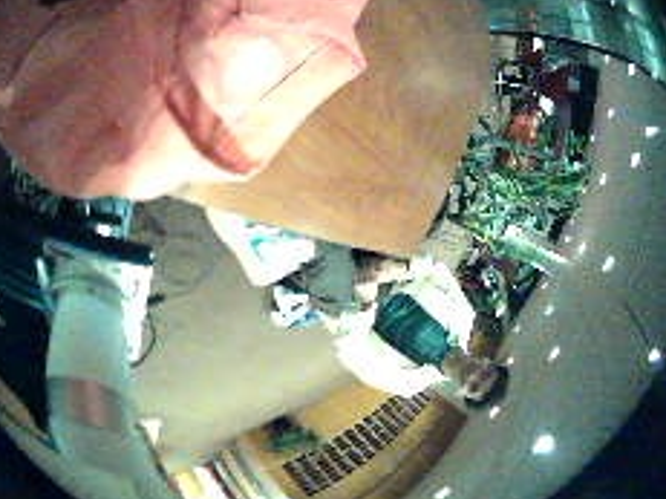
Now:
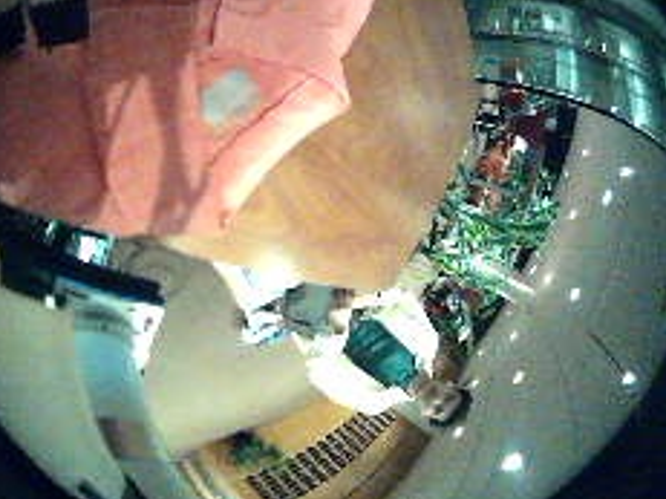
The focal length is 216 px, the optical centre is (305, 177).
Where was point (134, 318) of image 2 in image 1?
[120, 281]
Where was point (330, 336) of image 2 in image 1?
[356, 312]
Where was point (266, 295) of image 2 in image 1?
[283, 267]
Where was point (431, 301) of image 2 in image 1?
[466, 277]
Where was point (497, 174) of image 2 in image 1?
[525, 139]
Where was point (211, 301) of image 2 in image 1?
[240, 287]
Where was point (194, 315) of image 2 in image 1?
[223, 301]
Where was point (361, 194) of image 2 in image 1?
[358, 126]
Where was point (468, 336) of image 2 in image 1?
[504, 311]
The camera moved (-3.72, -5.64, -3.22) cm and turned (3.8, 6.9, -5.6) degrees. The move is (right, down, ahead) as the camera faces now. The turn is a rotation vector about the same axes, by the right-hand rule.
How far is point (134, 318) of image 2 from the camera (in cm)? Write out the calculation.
Same point in image 1: (120, 281)
Lens distortion: too large to triangulate
Estimated depth ≈ 17.5 cm
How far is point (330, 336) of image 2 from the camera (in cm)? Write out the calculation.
Same point in image 1: (356, 312)
Lens distortion: too large to triangulate
Estimated depth ≈ 63.8 cm
